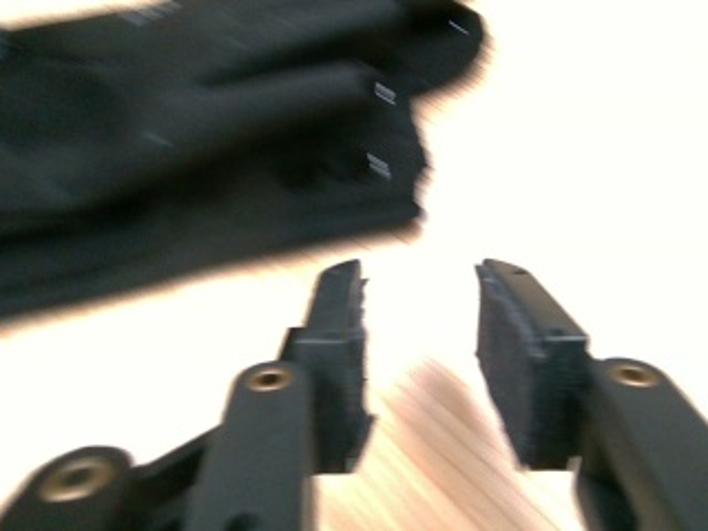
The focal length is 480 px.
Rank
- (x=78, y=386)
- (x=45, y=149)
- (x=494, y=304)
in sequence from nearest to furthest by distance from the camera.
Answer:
(x=494, y=304) → (x=78, y=386) → (x=45, y=149)

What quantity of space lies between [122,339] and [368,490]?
77 millimetres

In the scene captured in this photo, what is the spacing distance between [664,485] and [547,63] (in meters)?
0.163

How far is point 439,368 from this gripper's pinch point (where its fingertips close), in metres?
0.024

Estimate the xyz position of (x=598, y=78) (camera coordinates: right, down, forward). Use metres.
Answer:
(0.088, -0.067, 0.167)

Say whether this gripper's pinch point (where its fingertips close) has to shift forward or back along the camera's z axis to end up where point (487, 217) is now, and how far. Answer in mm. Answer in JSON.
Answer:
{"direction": "forward", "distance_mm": 31}

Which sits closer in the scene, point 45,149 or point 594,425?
point 594,425

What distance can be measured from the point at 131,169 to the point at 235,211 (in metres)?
0.033

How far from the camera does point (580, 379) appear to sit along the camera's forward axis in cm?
6.8

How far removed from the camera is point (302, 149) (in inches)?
6.26

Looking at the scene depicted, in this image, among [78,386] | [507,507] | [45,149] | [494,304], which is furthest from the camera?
[45,149]

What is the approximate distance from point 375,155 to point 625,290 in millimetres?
85

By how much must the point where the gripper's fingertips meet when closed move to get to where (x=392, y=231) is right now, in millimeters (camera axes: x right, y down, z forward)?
(-3, -17, 32)

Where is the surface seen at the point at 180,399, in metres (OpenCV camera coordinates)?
(-0.044, 0.034, 0.125)

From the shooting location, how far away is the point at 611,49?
173 millimetres

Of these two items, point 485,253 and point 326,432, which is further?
point 485,253

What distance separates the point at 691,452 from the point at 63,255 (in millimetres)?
157

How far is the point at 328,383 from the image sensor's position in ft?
0.235

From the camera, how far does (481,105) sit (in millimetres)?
165

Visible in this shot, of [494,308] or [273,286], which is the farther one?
[273,286]

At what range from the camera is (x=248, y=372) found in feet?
0.224

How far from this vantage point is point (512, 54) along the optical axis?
6.91 inches

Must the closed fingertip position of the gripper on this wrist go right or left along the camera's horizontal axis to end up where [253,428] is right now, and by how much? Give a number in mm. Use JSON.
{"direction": "left", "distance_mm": 27}

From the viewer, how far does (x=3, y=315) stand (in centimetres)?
13.9

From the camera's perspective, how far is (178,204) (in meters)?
0.152

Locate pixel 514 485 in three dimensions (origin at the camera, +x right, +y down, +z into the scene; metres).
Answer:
(0.037, 0.051, 0.109)

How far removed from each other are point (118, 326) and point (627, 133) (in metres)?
0.168
